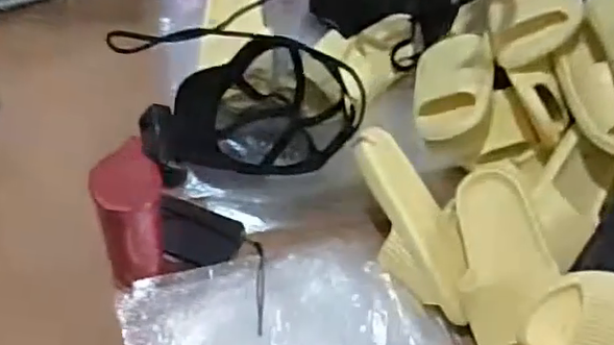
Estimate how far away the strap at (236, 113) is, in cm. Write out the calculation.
Opposite edges: (141, 116), (365, 108)
Real size ≈ 30.0 cm
Apparent size = √((365 - 141)² + (116 - 108)²) = 224 px
Focal length ≈ 630 px
Distance = focal length · real size / apparent size = 630 · 30.0 / 224 = 84.4 cm
